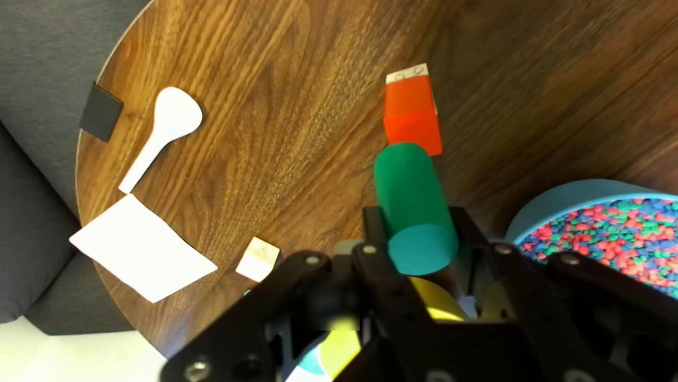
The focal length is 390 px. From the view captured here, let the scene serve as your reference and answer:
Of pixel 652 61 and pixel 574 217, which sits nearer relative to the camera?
pixel 652 61

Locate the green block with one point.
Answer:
(405,180)

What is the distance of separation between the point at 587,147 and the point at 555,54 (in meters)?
0.08

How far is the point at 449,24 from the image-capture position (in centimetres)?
26.9

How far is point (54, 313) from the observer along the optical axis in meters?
1.41

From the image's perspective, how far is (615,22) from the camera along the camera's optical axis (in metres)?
0.26

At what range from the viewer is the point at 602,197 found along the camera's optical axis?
10.33 inches

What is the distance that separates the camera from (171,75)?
1.031 feet

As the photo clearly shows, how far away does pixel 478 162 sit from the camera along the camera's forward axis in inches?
12.89

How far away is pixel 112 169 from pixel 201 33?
175mm

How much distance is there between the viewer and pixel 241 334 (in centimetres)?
8.9

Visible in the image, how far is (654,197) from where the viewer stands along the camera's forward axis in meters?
0.26

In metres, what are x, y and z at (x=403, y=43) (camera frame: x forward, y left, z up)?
(0.280, -0.044, 0.108)

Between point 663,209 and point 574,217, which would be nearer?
point 663,209

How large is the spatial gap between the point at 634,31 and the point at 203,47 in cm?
30.4

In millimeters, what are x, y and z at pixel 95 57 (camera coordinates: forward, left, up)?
(997, 633, 348)

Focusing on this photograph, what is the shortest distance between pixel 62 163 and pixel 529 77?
55.06 inches

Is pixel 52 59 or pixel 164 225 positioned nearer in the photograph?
pixel 164 225
